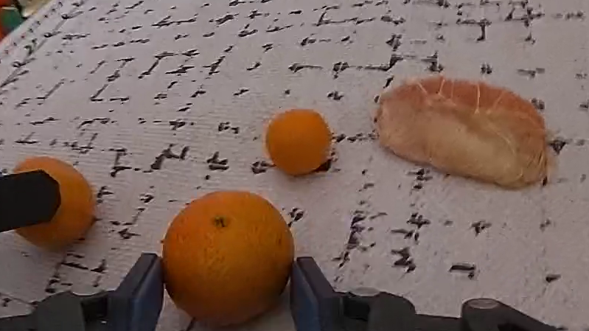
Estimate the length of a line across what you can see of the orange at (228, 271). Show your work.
Physical size ≈ 3.5 cm
Endpoints: (228, 192), (228, 325)
Size in pixels = 325 - 192 = 133 px
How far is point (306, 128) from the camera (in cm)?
20.2
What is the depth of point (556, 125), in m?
0.183
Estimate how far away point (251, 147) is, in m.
0.228
